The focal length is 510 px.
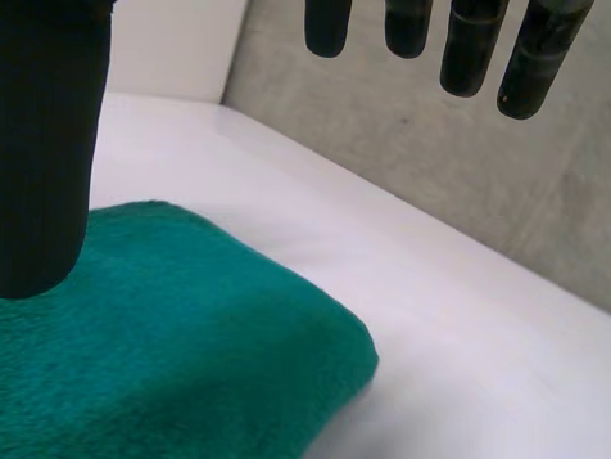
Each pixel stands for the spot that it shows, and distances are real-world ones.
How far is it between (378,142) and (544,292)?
30.6cm

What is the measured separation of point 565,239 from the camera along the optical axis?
0.582 metres

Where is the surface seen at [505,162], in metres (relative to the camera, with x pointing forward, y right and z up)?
(0.618, 0.245, 0.082)

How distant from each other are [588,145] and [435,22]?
0.249 meters

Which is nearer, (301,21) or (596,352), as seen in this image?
(596,352)

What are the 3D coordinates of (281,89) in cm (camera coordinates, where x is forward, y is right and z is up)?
(83.9, -3.9, 23.1)

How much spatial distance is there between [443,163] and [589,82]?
0.626 ft

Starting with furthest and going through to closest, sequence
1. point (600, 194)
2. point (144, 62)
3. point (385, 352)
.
point (144, 62) → point (600, 194) → point (385, 352)

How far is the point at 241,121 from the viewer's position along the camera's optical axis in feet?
2.736

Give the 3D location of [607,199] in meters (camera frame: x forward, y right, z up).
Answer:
(0.551, 0.333, 0.032)

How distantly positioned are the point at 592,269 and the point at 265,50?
59.8cm

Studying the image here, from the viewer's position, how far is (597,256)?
0.562m

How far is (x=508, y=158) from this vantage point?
0.615 metres

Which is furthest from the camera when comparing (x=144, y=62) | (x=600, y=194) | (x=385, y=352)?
(x=144, y=62)

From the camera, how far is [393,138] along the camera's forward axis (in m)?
0.713

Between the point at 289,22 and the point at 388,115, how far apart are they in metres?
0.246

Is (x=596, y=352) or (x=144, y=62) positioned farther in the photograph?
(x=144, y=62)

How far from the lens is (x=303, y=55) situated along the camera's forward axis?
803 mm

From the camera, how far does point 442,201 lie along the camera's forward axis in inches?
26.53

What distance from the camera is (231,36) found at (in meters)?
0.861

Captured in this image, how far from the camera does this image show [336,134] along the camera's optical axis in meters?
0.775

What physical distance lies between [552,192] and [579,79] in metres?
0.128

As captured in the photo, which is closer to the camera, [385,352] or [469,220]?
[385,352]
